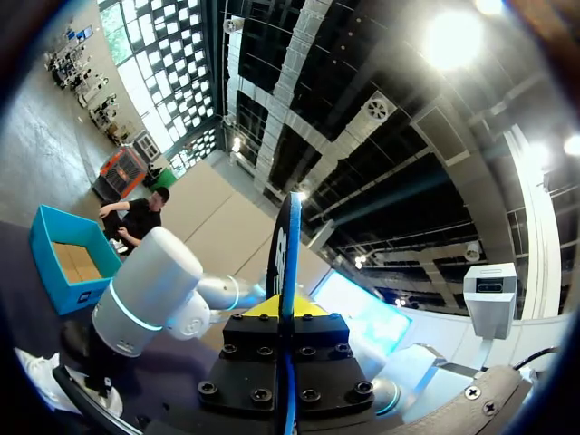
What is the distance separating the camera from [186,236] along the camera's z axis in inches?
86.02

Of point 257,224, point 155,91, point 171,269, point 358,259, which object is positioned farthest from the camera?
point 358,259

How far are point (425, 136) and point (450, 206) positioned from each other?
175.9 cm

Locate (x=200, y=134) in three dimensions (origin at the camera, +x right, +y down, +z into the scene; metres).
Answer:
(-3.111, -3.108, 5.789)

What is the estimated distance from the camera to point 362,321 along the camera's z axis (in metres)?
1.604

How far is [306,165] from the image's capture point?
219.84 inches

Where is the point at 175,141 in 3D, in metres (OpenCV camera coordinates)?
(-3.754, -2.668, 5.162)

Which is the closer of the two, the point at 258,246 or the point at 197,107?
the point at 258,246

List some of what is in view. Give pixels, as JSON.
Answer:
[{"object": "insole", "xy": [287, 244]}]

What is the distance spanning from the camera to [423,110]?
215.8 centimetres

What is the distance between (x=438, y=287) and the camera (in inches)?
186.56

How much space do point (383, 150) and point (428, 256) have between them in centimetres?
336.2

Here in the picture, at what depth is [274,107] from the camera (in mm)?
4272

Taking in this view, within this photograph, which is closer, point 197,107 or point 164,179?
point 164,179

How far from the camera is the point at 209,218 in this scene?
2303mm

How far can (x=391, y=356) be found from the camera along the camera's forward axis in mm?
455

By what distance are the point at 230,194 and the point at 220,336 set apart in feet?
5.815

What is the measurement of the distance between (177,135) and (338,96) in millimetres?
5047
